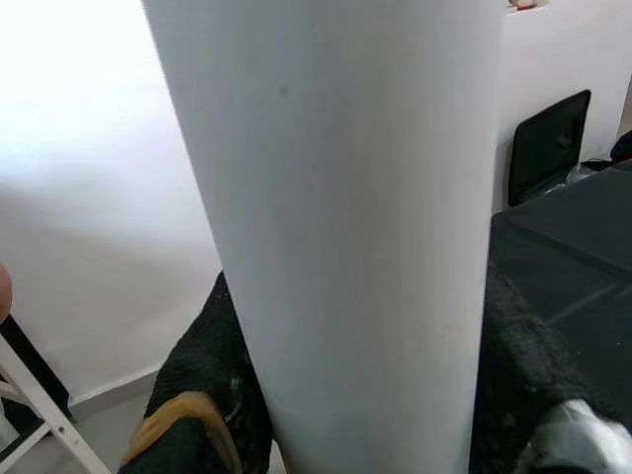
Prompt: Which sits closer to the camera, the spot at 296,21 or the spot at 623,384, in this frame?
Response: The spot at 296,21

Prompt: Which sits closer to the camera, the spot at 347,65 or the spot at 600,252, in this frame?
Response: The spot at 347,65

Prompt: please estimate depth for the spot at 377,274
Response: Around 54 mm

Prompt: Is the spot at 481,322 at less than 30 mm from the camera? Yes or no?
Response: No

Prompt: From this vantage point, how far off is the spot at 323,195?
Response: Around 50 mm

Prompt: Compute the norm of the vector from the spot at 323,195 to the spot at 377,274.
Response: Around 13 mm

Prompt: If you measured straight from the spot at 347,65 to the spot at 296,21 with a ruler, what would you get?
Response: Around 7 mm

